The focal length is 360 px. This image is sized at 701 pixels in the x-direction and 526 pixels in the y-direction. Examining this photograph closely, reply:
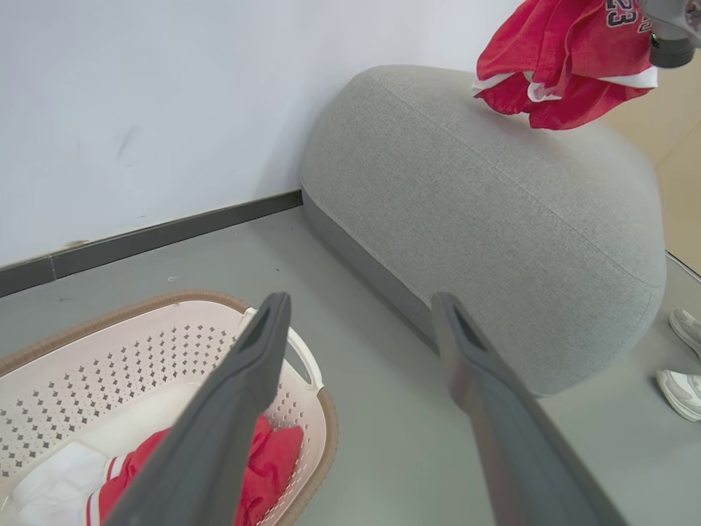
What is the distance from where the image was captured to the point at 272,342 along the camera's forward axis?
86 mm

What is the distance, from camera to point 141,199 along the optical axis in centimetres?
50.2

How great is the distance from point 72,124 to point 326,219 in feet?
1.257

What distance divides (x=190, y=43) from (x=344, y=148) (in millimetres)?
246

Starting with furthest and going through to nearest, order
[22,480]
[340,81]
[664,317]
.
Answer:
[664,317], [340,81], [22,480]

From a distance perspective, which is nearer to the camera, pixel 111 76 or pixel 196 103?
pixel 111 76

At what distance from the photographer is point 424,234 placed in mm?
517

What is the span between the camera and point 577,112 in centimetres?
42.2

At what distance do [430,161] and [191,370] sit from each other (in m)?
0.406

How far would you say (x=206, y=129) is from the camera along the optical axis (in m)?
0.494

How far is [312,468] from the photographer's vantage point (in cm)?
32.0

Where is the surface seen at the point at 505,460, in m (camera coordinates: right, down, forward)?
(0.027, 0.034, 0.060)

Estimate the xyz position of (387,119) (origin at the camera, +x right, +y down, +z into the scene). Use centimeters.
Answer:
(5.2, -20.6, 50.7)

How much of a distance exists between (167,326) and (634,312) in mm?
532

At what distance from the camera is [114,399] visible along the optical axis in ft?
1.274

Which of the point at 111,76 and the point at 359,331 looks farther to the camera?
the point at 359,331

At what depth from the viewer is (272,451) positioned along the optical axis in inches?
14.10
